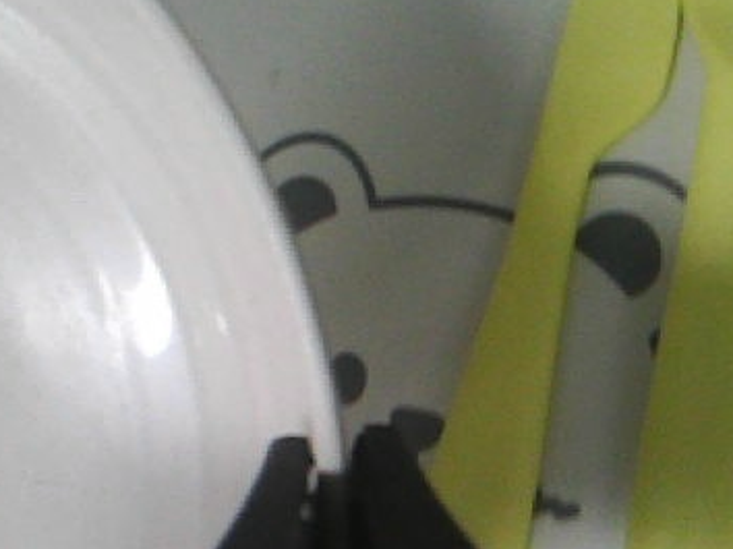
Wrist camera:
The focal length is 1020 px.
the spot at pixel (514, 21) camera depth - 22 cm.
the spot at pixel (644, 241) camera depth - 20 cm.
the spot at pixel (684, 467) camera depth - 19 cm.
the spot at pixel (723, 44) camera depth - 20 cm.
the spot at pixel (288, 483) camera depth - 10 cm.
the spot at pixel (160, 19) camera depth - 11 cm.
